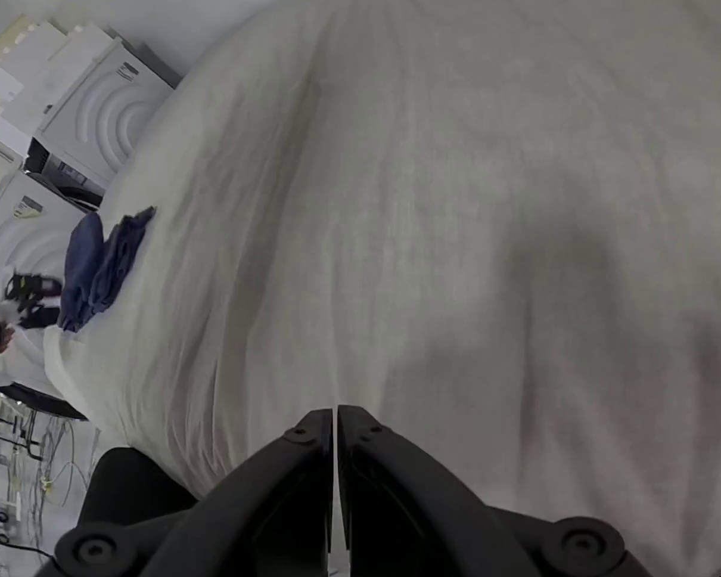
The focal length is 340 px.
Seen from the camera, the spot at pixel (x=202, y=397) lies at a depth of 21.7 cm.
Measured from the camera, the spot at pixel (x=266, y=105) is 34.9 cm away.
The estimated distance from the spot at pixel (x=266, y=105) to the spot at pixel (x=108, y=112) is 99.8 cm.
Straight-line distance, the spot at pixel (x=208, y=201) to the spot at pixel (x=321, y=232): 18.5 cm.
The spot at pixel (x=108, y=112) lies at roughly 85.4 cm from the camera.
The depth of the spot at pixel (x=208, y=201) is 32.7 cm.
Along the viewing axis, the spot at pixel (x=321, y=232) lies beyond the spot at pixel (x=506, y=235) by 6.6 cm.
The spot at pixel (x=488, y=158) has a depth from the camera of 16.7 cm.
